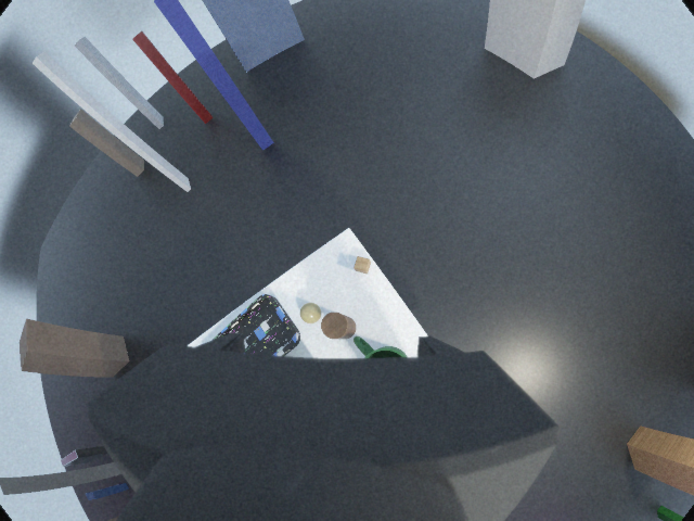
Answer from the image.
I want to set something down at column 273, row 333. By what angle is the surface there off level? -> 0°
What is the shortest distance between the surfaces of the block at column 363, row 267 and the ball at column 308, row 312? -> 9.4 centimetres
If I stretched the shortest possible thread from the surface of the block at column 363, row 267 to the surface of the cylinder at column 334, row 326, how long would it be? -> 8.6 centimetres
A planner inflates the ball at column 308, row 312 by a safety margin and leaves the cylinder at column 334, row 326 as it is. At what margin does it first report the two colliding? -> 2.4 centimetres
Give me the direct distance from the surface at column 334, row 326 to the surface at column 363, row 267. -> 12.7 centimetres
